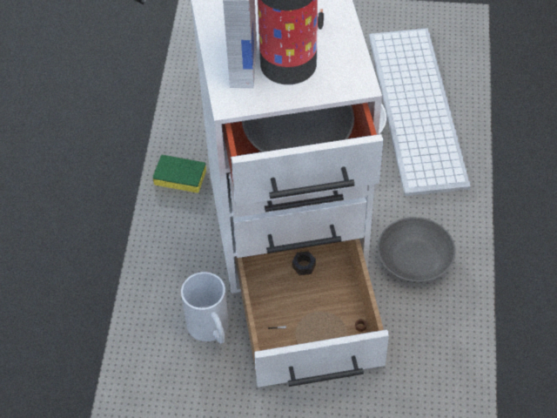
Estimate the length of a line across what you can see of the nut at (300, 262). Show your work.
Actual span: about 4.2 cm
Opposite edges: (292, 262), (315, 262)
Span in pixels = 315 - 292 = 23 px
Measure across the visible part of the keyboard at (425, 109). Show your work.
Actual span: about 12.8 cm
Opposite edges: (388, 118), (448, 105)
Span in pixels = sqrt((448 - 388)^2 + (118 - 105)^2) = 61 px
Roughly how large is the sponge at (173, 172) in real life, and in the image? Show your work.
Actual span: about 9.6 cm
Opposite edges: (155, 169), (202, 177)
Span in pixels = sqrt((202 - 155)^2 + (177 - 169)^2) = 48 px
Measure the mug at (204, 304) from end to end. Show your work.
Actual span: about 12.5 cm
Opposite edges: (201, 273), (208, 340)
Span in pixels = sqrt((208 - 201)^2 + (340 - 273)^2) = 67 px
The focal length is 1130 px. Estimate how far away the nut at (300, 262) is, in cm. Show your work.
Depth = focal length * actual span / span in pixels = 1130 * 4.2 / 23 = 206.3 cm
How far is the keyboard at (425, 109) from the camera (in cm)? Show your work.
Depth = focal length * actual span / span in pixels = 1130 * 12.8 / 61 = 237.1 cm
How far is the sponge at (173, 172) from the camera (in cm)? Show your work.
Depth = focal length * actual span / span in pixels = 1130 * 9.6 / 48 = 226.0 cm
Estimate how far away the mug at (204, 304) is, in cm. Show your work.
Depth = focal length * actual span / span in pixels = 1130 * 12.5 / 67 = 210.8 cm
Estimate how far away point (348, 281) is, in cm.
207.0
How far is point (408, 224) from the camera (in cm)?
213.0
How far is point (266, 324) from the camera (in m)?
2.020
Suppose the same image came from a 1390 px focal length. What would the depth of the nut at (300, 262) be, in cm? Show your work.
Depth = focal length * actual span / span in pixels = 1390 * 4.2 / 23 = 253.8 cm
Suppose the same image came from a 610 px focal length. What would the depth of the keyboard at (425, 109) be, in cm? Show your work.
Depth = focal length * actual span / span in pixels = 610 * 12.8 / 61 = 128.0 cm
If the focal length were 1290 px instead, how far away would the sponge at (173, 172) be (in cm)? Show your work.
Depth = focal length * actual span / span in pixels = 1290 * 9.6 / 48 = 258.0 cm
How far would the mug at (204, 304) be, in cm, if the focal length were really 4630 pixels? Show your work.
Depth = focal length * actual span / span in pixels = 4630 * 12.5 / 67 = 863.8 cm
